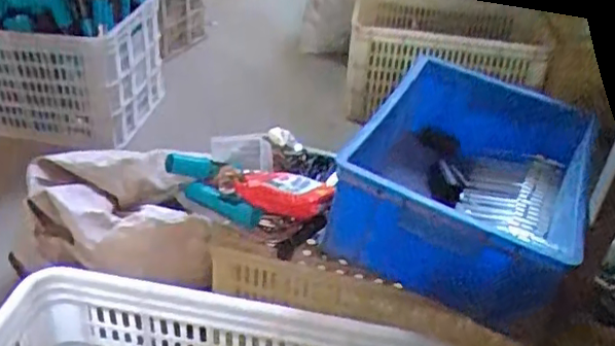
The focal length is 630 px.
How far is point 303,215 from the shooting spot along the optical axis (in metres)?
0.84

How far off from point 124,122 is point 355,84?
58.9 cm

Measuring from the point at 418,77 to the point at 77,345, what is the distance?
626 millimetres

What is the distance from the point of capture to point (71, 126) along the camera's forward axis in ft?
4.63

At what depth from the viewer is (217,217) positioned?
0.88 m

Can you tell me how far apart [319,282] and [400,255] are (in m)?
0.13

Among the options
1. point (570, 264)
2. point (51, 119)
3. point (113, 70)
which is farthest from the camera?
point (51, 119)

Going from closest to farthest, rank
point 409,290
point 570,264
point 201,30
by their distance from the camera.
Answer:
1. point 570,264
2. point 409,290
3. point 201,30

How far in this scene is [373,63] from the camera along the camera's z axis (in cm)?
156.0

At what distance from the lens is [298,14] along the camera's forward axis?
2.05m

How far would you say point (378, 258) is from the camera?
83.4 centimetres

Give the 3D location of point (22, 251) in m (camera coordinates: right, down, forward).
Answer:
(-0.469, 0.129, 1.028)

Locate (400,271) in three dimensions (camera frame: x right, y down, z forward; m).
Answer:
(0.123, 0.130, 0.830)

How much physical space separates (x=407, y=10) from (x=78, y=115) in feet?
3.10

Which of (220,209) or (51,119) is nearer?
(220,209)

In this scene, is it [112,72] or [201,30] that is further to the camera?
[201,30]

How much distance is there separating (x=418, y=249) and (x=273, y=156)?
303 millimetres

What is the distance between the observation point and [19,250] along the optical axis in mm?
1025

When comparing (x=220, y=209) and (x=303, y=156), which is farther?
(x=303, y=156)

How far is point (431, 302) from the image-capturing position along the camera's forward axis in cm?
83.3

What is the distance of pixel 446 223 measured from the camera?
2.413 feet

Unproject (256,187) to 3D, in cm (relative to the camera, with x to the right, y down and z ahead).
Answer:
(-6.7, 2.0, 82.3)

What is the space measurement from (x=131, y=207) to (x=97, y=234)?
0.471ft
